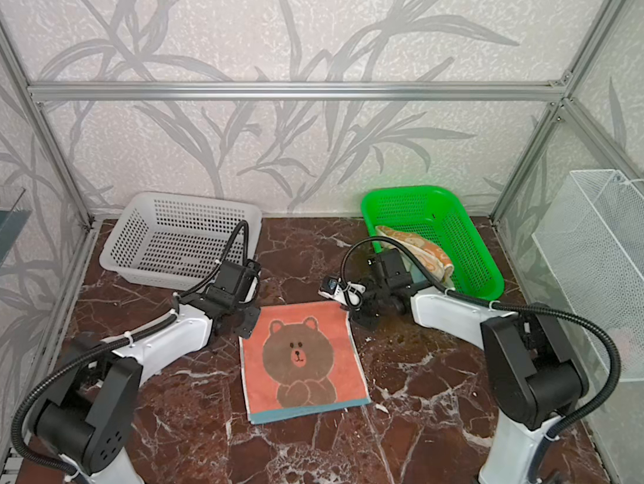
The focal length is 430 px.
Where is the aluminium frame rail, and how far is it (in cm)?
(37, 91), 95.9 cm
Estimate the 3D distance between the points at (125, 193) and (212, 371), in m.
0.58
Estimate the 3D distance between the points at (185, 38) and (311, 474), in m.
0.90
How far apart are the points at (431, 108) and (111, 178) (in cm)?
84.2
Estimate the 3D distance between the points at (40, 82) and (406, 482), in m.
1.12
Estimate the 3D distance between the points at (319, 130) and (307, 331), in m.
0.49
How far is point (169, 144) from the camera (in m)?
1.10
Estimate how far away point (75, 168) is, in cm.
114.0
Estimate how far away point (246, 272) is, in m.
0.76
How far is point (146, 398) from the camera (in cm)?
90.1
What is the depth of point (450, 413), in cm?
88.4
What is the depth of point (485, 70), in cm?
95.8
